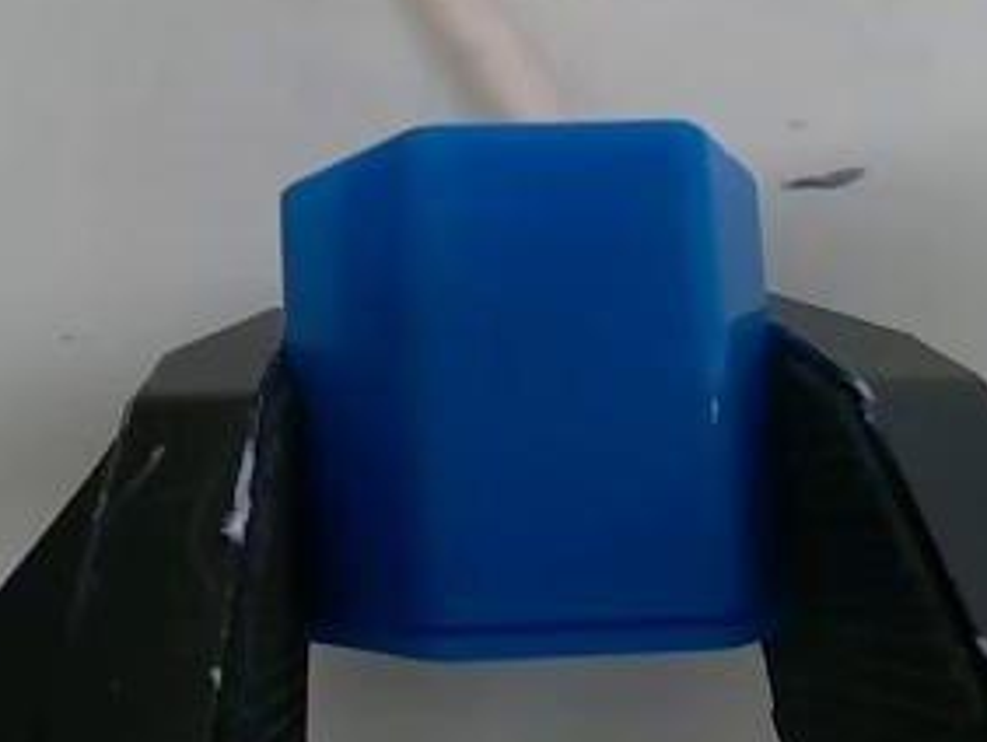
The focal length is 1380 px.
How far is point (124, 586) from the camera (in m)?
0.066
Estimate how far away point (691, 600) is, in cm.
7.7
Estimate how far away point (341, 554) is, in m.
0.084
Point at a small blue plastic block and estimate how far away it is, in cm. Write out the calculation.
Location: (523, 306)
Edges: (519, 128), (536, 653)
Apparent size = √((536 − 519)² + (653 − 128)²) = 525 px
Physical size ≈ 3.0 cm
Distance from the camera = focal length × physical size / apparent size = 1380 × 3.0 / 525 = 7.9 cm
